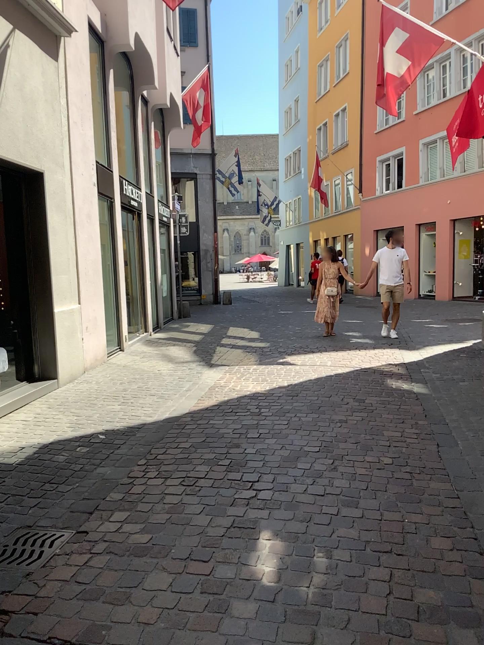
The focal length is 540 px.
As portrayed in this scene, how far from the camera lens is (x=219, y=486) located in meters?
3.27

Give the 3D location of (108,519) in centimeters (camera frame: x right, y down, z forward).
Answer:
(-73, 107, 291)

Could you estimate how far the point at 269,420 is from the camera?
4.54m

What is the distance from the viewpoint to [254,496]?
10.2 feet

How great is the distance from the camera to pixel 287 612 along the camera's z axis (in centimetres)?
208

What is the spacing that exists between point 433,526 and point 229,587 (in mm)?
1145

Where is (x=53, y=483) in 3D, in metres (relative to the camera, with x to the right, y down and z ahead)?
(-1.21, 1.04, 3.42)

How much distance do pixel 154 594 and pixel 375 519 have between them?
4.01ft

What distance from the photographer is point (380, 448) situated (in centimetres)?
384

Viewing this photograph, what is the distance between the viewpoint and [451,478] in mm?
3338

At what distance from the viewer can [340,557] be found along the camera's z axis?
2.46 meters

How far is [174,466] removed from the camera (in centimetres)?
362

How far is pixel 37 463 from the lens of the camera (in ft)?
12.2

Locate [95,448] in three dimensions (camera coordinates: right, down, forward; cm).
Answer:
(-110, 96, 402)

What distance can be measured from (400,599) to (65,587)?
140 cm
